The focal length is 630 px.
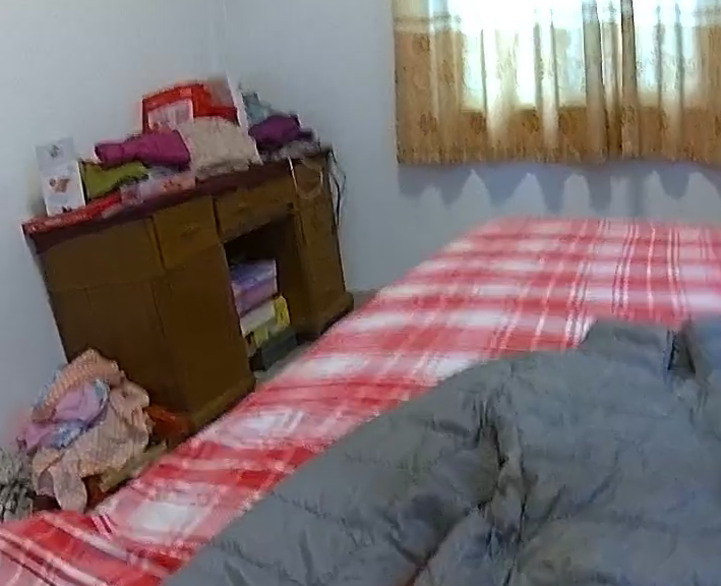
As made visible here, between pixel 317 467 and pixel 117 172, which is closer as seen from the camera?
pixel 317 467

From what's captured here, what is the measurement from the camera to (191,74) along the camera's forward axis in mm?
2739

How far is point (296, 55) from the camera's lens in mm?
2712

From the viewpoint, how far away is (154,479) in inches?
23.63

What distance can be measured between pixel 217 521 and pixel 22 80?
2.06 metres

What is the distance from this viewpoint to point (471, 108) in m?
2.40

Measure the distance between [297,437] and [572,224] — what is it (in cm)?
109.0

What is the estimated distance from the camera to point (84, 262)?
1922 millimetres

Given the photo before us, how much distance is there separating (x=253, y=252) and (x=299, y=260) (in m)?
0.19

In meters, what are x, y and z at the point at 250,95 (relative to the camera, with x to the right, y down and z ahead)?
(-0.506, -0.899, 2.696)

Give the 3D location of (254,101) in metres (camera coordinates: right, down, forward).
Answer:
(-0.485, -0.867, 2.693)

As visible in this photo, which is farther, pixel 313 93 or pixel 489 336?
pixel 313 93

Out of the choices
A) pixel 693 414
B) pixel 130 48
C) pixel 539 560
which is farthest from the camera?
pixel 130 48

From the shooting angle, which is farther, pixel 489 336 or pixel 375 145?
pixel 375 145

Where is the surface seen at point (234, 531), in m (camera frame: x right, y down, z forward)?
(-0.104, 0.181, 0.464)

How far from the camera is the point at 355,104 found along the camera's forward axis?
2657 mm

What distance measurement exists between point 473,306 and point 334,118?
1977mm

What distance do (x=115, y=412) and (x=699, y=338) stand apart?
168.3 cm

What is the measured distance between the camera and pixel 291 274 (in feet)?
8.39

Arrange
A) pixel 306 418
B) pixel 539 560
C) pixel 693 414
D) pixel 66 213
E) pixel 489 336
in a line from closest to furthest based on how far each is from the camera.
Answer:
1. pixel 539 560
2. pixel 693 414
3. pixel 306 418
4. pixel 489 336
5. pixel 66 213

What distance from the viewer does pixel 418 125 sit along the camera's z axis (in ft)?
8.20

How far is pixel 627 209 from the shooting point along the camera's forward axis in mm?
2302

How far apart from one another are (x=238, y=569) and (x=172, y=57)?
2665mm
